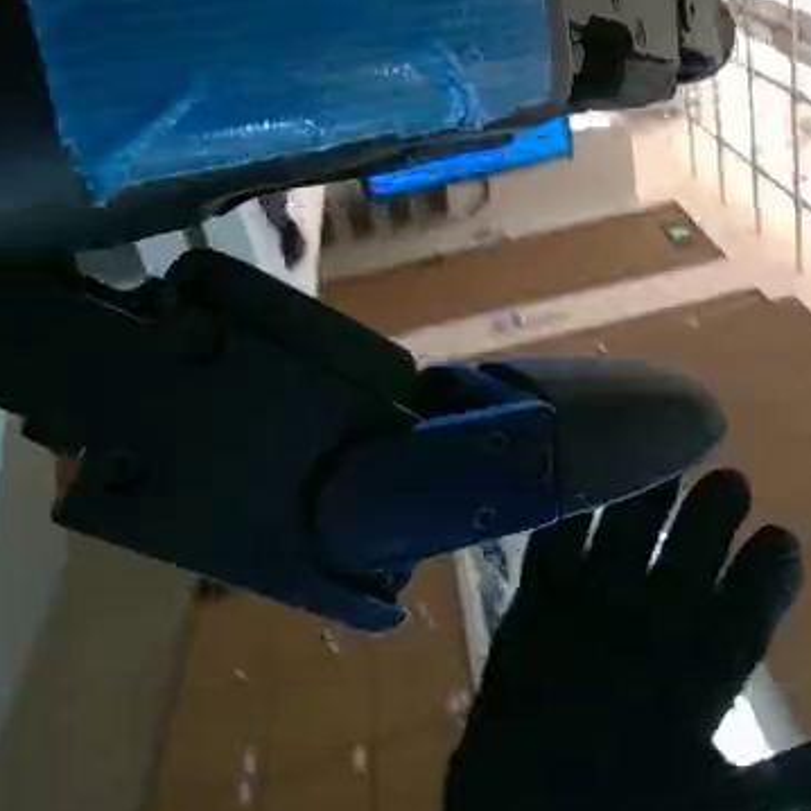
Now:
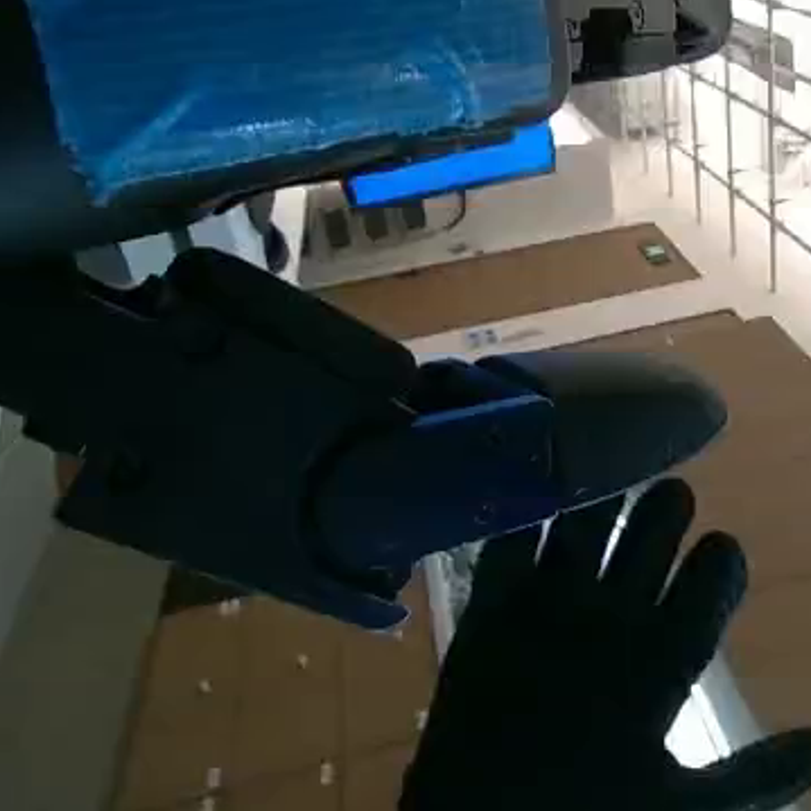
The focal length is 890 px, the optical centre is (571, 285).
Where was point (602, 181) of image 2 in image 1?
[623, 164]
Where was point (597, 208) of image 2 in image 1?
[620, 191]
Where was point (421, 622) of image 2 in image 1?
[450, 608]
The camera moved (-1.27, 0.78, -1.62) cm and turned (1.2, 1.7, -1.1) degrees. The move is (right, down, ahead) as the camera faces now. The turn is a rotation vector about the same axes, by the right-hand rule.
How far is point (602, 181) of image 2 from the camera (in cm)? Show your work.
Match in image 1: (623, 164)
Lens distortion: small
Without the rotation = (623, 164) rotated by (-1.2, -1.7, 1.1) degrees = (599, 184)
Shift in x = 599 − 602 = -3 px, too small to triangulate
Estimated depth ≈ 491.1 cm
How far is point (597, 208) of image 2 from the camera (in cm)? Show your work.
Match in image 1: (620, 191)
Lens distortion: small
Without the rotation = (620, 191) rotated by (-1.2, -1.7, 1.1) degrees = (595, 211)
Shift in y = 211 − 208 = 3 px, too small to triangulate
Estimated depth ≈ 493.5 cm
